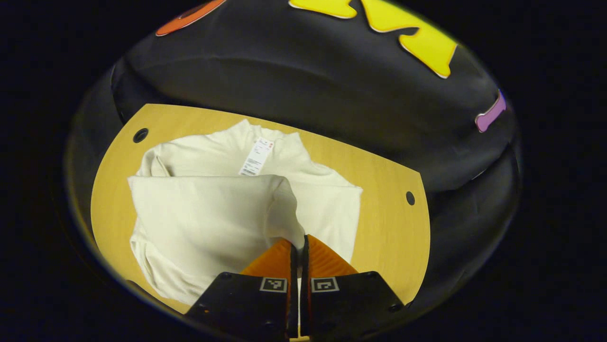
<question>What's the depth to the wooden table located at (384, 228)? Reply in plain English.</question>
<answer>The wooden table located at (384, 228) appears at a camera distance of 32.4cm.</answer>
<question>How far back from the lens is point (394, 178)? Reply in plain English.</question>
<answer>The distance from the camera to point (394, 178) comes out to 42.4cm.</answer>
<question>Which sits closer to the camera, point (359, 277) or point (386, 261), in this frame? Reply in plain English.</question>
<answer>Looking at point (359, 277) and point (386, 261), the camera sits closer to point (359, 277).</answer>
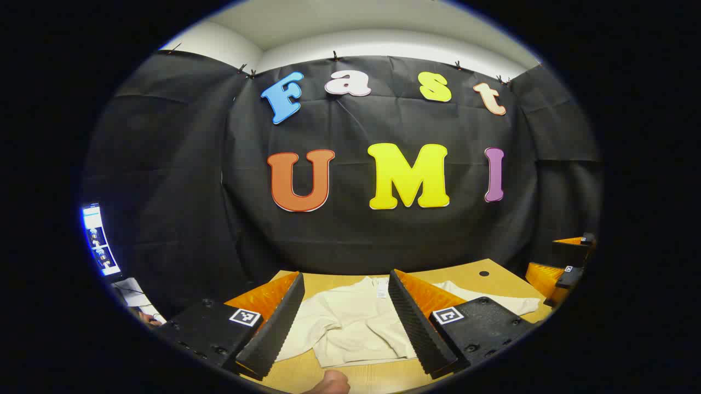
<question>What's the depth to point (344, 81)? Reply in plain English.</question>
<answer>Point (344, 81) appears at a camera distance of 65.5cm.</answer>
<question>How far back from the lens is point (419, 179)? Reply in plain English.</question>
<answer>The distance from the camera to point (419, 179) comes out to 65.6cm.</answer>
